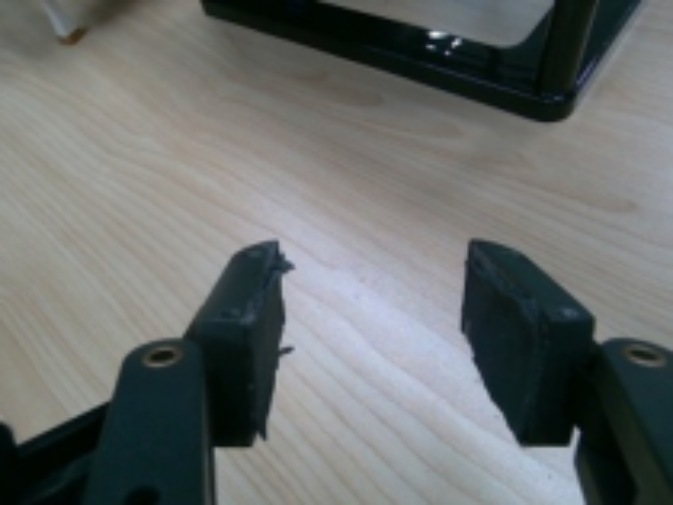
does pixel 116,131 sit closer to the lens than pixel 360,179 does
nope

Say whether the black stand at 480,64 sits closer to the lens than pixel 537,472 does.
nope

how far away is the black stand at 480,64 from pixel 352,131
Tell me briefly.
Roughly 74 mm.

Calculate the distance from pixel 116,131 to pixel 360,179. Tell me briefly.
About 164 mm.

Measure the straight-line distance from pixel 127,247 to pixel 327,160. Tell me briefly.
approx 111 mm

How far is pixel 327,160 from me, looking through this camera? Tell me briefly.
The depth is 236 mm.

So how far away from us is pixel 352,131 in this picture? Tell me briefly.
Estimated at 244 mm.

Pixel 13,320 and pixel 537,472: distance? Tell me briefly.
Straight line: 237 mm.

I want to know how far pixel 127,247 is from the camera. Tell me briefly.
I'd say 231 mm.

